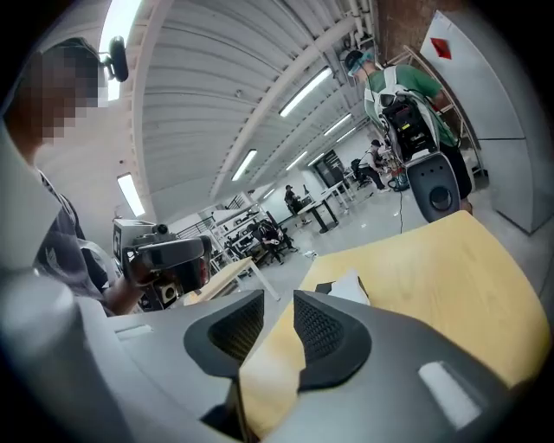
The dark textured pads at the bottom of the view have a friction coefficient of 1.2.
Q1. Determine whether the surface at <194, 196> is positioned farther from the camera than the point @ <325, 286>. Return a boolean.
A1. True

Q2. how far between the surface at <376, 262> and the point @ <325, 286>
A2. 0.19 m.

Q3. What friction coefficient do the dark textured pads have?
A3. Their friction coefficient is 1.2.

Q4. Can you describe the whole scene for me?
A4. This is a tilted, wide-angle view of a large white room with long ceiling lights, seen past two dark gripper jaws. A light yellow wooden table is in front, with a small white item on it. A person on the left holds a handheld device, another in a green top stands at the upper right wearing a pack, and more people and tables are in the background.

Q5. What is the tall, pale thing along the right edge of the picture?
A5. It looks like a tall grey or white cabinet.

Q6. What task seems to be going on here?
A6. People seem to be trying out or recording with handheld gripper devices, though no object is being gripped in this view.

